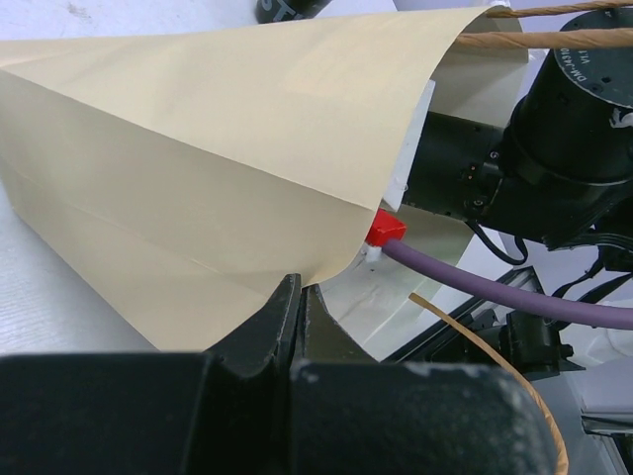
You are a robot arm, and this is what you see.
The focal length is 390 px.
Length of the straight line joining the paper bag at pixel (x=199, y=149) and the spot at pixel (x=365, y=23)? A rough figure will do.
My estimate is 8 cm.
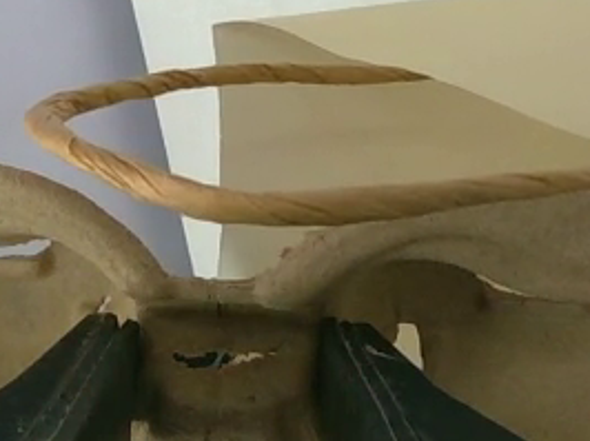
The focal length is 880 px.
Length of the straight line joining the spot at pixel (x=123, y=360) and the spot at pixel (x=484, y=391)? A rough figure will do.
My estimate is 7 cm.
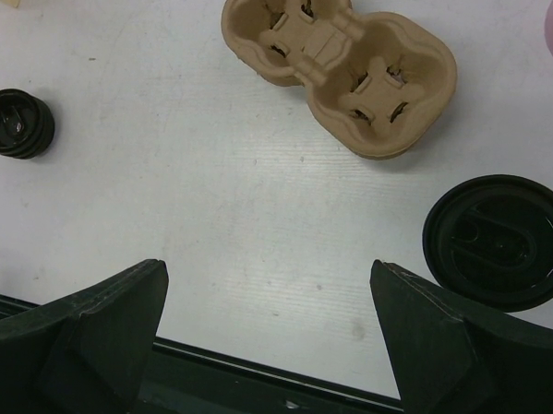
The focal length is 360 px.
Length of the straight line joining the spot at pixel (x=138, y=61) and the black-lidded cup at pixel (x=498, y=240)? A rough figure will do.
My estimate is 43 cm.
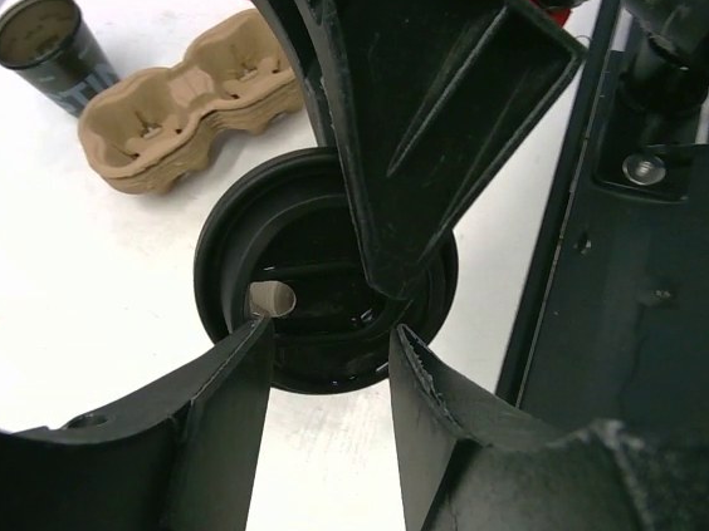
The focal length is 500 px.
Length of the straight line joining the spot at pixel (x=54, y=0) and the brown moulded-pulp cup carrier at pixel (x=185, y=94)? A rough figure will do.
My estimate is 17 cm.
